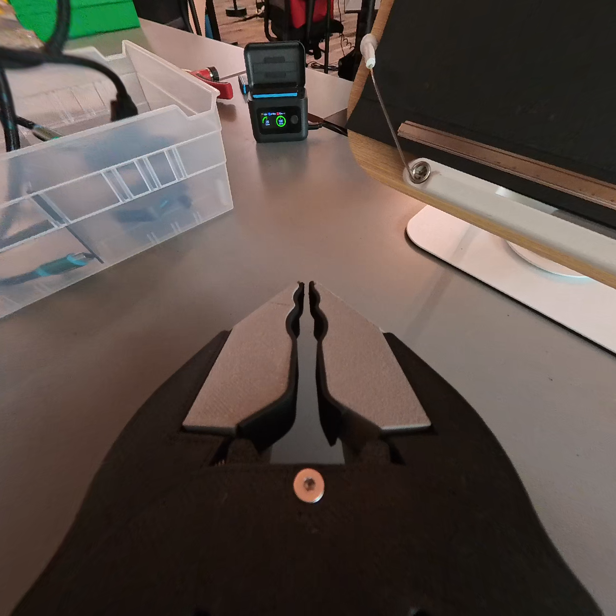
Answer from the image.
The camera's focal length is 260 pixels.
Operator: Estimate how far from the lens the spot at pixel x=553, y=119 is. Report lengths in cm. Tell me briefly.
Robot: Along the camera's viewing axis, the spot at pixel x=553, y=119 is 11.6 cm out.
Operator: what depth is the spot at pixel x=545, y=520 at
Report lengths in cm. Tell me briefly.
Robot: In camera coordinates, the spot at pixel x=545, y=520 has a depth of 13.3 cm.
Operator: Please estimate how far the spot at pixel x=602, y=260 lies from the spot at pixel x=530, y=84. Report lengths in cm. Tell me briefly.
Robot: distance from the spot at pixel x=602, y=260 to the spot at pixel x=530, y=84 is roughly 8.6 cm
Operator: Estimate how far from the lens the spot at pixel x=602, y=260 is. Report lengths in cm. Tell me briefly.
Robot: Looking through the camera, the spot at pixel x=602, y=260 is about 11.2 cm away.
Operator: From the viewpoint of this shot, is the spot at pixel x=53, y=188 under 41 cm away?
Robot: yes
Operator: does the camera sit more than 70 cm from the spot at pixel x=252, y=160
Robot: no
